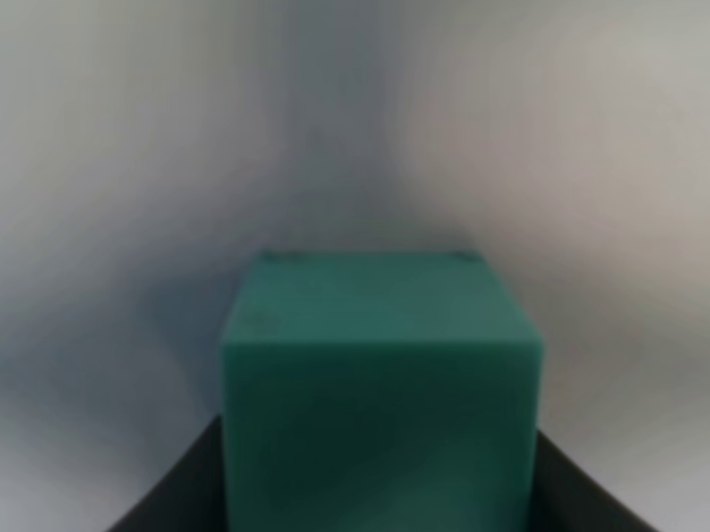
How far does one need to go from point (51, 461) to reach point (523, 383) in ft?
0.294

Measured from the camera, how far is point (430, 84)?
107mm

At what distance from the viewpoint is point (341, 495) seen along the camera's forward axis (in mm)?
92

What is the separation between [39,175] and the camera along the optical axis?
0.111m

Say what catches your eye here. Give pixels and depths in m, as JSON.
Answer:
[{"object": "teal cube", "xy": [382, 379], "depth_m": 0.087}]

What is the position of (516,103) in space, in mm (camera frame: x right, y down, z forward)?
(25, -25, 108)

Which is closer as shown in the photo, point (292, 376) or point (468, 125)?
point (292, 376)

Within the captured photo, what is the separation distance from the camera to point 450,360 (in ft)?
0.285

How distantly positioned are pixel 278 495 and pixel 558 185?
0.212ft

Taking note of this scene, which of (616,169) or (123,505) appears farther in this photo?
(123,505)

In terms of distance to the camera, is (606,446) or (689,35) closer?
(689,35)

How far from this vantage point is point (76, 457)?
0.128m

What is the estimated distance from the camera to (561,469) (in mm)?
94

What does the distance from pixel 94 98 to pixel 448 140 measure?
0.181ft

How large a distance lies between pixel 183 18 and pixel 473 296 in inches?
2.36

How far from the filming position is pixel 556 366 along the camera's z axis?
12.3cm

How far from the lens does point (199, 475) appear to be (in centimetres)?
9.2

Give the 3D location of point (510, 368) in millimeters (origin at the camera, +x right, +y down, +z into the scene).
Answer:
(20, 13, 88)
